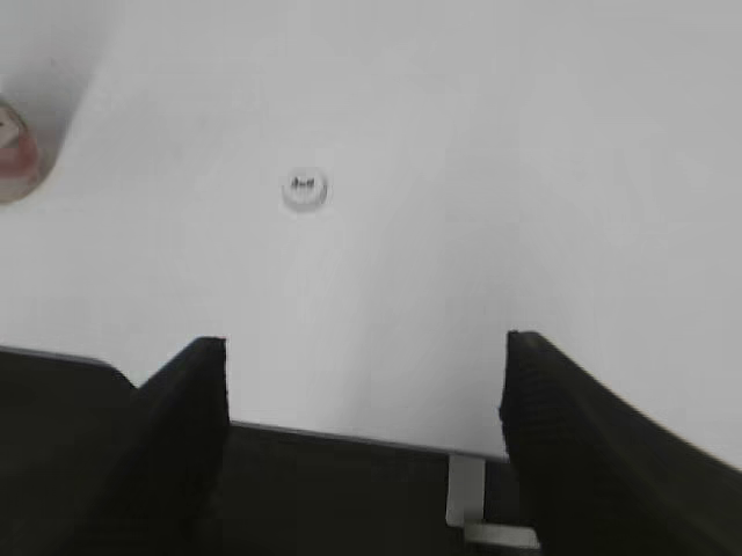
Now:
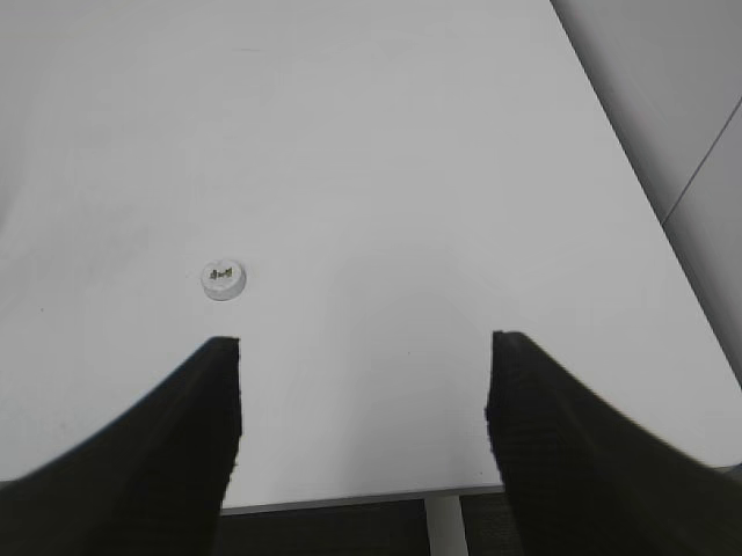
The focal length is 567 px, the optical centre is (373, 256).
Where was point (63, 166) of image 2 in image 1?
[158, 41]
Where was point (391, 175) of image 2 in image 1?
[496, 106]
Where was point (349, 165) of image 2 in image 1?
[453, 87]
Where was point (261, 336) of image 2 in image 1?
[333, 257]
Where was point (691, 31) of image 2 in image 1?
out of view
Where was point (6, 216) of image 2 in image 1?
[98, 85]
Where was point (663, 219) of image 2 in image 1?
out of view
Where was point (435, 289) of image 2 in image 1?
[522, 240]
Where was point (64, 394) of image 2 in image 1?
[137, 278]
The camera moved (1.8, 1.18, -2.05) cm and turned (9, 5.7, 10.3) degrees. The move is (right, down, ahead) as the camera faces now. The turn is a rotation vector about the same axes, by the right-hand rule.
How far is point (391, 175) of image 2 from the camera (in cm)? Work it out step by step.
Match in image 1: (496, 106)
Lens distortion: small
Corrected for the turn = (496, 106) rotated by (-9, -5.7, -10.3) degrees = (416, 186)
Parallax in x = 416 − 391 = 25 px
Pixels from centre = 416 − 373 = 43 px
Depth = (focal length × move right − pixels from centre × move ahead) / parallax = (567 × 1.8 − 43 × (-2.05)) / 25 = (1020.6 − (-88.15)) / 25 = 1108.75 / 25 = 44.4 cm
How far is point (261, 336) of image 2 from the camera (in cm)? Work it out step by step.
Match in image 1: (333, 257)
Lens distortion: small
Corrected for the turn = (333, 257) rotated by (-9, -5.7, -10.3) degrees = (284, 360)
Parallax in y = 360 − 336 = 24 px
Pixels from centre = 360 − 256 = 104 px
Depth = (focal length × move down − pixels from centre × move ahead) / parallax = (567 × 1.18 − 104 × (-2.05)) / 24 = (669.06 − (-213.2)) / 24 = 882.26 / 24 = 36.8 cm
